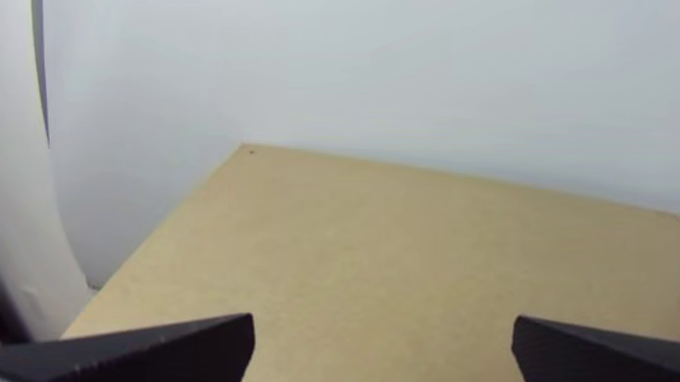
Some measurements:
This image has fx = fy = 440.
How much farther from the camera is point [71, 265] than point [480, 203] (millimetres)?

About 324 millimetres

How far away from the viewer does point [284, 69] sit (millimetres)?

About 538 millimetres

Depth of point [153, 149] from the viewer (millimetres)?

About 629 millimetres

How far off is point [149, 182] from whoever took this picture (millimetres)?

About 659 millimetres

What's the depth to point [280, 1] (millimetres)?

About 497 millimetres

